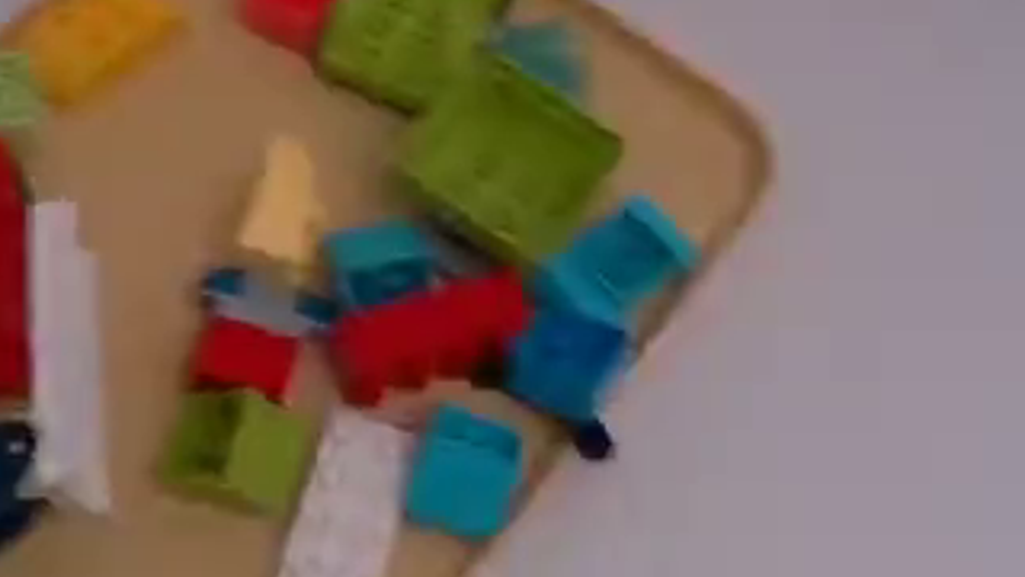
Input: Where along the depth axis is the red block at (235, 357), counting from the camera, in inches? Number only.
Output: 16.1
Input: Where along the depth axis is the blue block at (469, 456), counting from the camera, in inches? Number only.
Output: 15.9
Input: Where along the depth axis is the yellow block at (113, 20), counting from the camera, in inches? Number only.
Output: 18.8
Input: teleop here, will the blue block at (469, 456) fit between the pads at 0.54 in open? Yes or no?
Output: No
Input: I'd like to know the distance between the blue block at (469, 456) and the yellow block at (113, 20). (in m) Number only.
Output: 0.215
